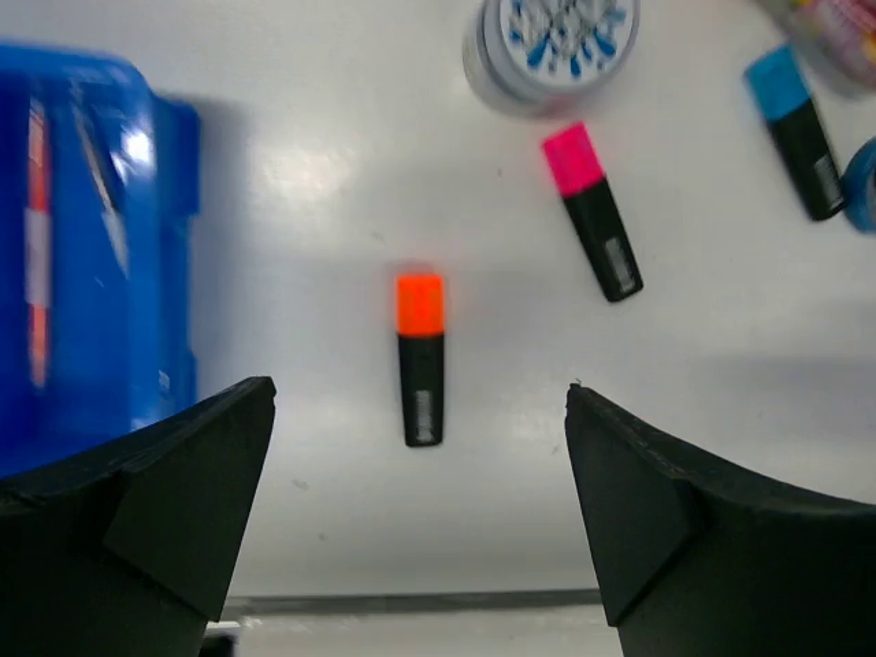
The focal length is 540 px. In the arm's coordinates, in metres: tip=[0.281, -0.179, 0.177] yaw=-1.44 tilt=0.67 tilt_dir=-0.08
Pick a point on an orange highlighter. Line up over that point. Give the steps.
Orange highlighter: pixel (419, 360)
Where the gripper would land: (382, 296)
Offset right in the image ≈ 0.021 m
Offset up in the image ≈ -0.035 m
Image right, in the arm's axes = (cos(yaw), sin(yaw)) = (cos(-1.44), sin(-1.44)) = (0.130, -0.991)
Image up, in the arm's axes = (-sin(yaw), cos(yaw)) = (0.991, 0.130)
Move = offset right × image right + offset up × image up = 0.021 × (0.130, -0.991) + (-0.035) × (0.991, 0.130) = (-0.032, -0.025) m
Goal = tip + move = (0.281, -0.179) + (-0.032, -0.025) = (0.249, -0.204) m
Distance to move = √((-0.032)² + (-0.025)²) = 0.041 m
Lined up before moving (within 0.02 m)? 0.041 ≥ 0.02, so no
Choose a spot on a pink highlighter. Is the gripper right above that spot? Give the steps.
Pink highlighter: pixel (591, 208)
Where the gripper would land: (382, 296)
Offset right in the image ≈ 0.118 m
Offset up in the image ≈ 0.051 m
Image right, in the arm's axes = (cos(yaw), sin(yaw)) = (cos(-1.44), sin(-1.44)) = (0.130, -0.991)
Image up, in the arm's axes = (-sin(yaw), cos(yaw)) = (0.991, 0.130)
Move = offset right × image right + offset up × image up = 0.118 × (0.130, -0.991) + 0.051 × (0.991, 0.130) = (0.066, -0.110) m
Goal = tip + move = (0.281, -0.179) + (0.066, -0.110) = (0.347, -0.289) m
Distance to move = √(0.066² + (-0.110)²) = 0.128 m
Lined up (within 0.02 m)? 0.128 ≥ 0.02, so no
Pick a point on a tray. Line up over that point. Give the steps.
Tray: pixel (82, 247)
Where the gripper would land: (382, 296)
Offset right in the image ≈ -0.157 m
Offset up in the image ≈ 0.031 m
Image right, in the arm's axes = (cos(yaw), sin(yaw)) = (cos(-1.44), sin(-1.44)) = (0.130, -0.991)
Image up, in the arm's axes = (-sin(yaw), cos(yaw)) = (0.991, 0.130)
Move = offset right × image right + offset up × image up = -0.157 × (0.130, -0.991) + 0.031 × (0.991, 0.130) = (0.010, 0.160) m
Goal = tip + move = (0.281, -0.179) + (0.010, 0.160) = (0.291, -0.019) m
Distance to move = √(0.010² + 0.160²) = 0.160 m
Lined up before moving (within 0.02 m)? 0.160 ≥ 0.02, so no
